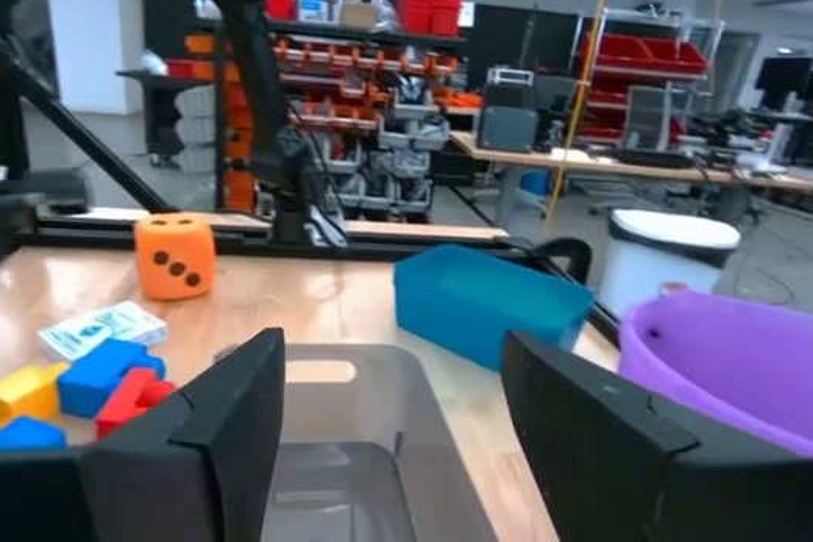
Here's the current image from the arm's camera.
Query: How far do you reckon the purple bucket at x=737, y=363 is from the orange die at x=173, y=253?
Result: 0.507 m
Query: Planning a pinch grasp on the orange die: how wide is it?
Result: 0.081 m
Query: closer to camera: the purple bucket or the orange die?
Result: The purple bucket
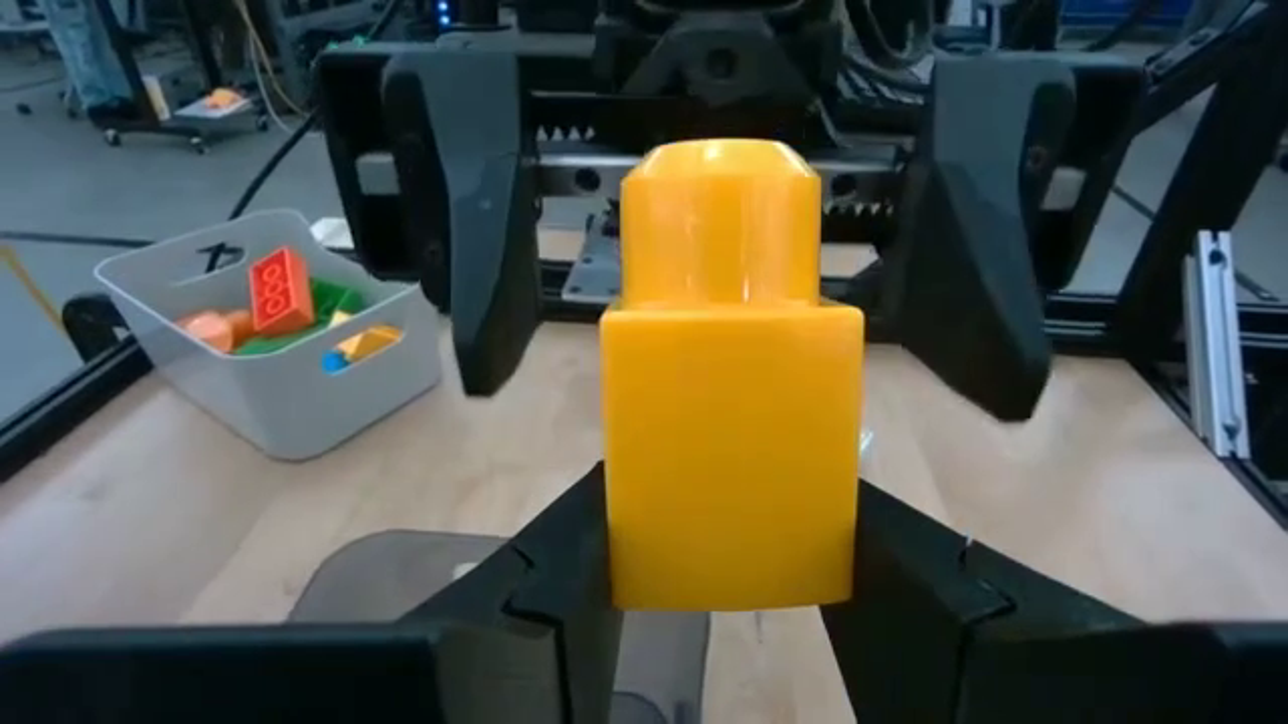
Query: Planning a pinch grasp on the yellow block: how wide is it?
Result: 0.033 m
